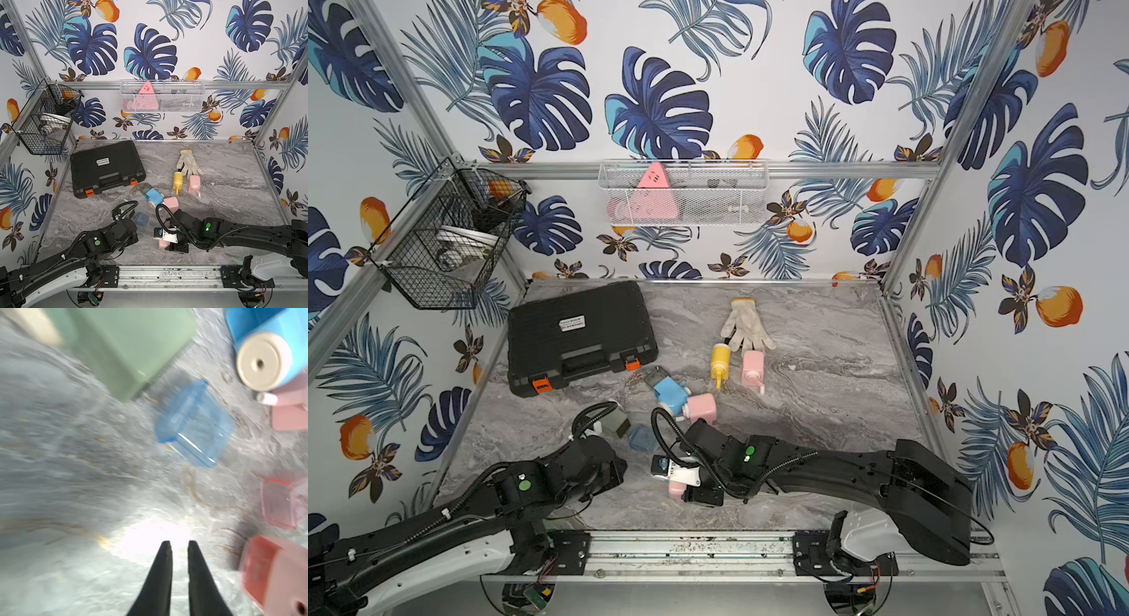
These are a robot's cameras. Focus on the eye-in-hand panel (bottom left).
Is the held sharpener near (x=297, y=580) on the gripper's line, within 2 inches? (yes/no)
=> No
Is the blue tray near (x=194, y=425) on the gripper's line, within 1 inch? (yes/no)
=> No
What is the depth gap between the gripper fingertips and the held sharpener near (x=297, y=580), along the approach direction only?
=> In the pointing direction, the distance still to close between the jaws and the held sharpener near (x=297, y=580) is 0.7 inches.
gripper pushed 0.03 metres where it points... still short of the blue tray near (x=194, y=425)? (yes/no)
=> Yes
